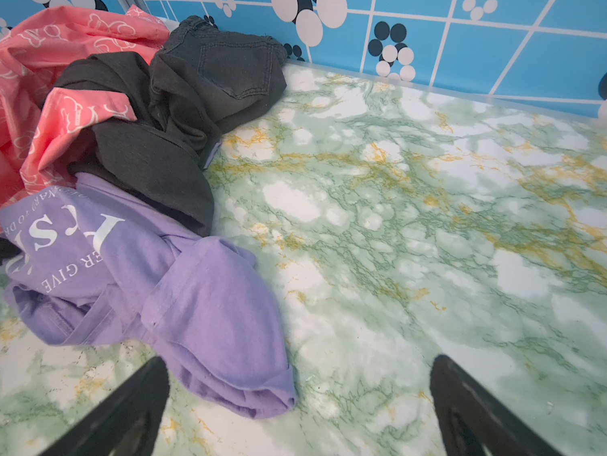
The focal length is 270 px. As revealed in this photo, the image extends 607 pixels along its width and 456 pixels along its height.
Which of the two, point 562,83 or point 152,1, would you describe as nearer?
point 562,83

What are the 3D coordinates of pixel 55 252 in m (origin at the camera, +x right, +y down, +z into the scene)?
(-0.240, 0.022, 0.258)

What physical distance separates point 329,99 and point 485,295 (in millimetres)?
321

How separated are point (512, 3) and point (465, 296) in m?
0.33

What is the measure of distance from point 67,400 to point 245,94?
0.38 meters

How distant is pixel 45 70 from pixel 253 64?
285 millimetres

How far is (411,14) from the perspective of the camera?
1.222 feet

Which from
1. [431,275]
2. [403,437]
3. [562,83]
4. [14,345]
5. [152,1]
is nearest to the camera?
[403,437]

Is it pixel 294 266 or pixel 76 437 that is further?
pixel 294 266

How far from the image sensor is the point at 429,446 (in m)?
0.21

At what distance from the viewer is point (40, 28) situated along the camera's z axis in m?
0.35

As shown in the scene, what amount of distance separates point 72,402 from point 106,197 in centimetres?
19.1

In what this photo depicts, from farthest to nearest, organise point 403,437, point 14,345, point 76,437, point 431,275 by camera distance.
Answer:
point 14,345 > point 431,275 > point 403,437 > point 76,437

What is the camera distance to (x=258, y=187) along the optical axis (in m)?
0.35

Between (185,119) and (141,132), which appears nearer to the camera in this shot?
(141,132)

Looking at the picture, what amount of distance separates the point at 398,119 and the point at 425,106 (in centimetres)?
4.4

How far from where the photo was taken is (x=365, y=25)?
413 millimetres

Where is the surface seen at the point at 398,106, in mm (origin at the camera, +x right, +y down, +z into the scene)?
(137, -165, 388)

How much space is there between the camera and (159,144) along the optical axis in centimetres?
31.6

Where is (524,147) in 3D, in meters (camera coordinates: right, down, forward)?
(0.260, -0.090, 0.324)

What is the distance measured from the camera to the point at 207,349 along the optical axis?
23.1 cm

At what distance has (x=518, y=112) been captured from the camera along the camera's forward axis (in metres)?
0.35

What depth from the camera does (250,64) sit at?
40.8 centimetres
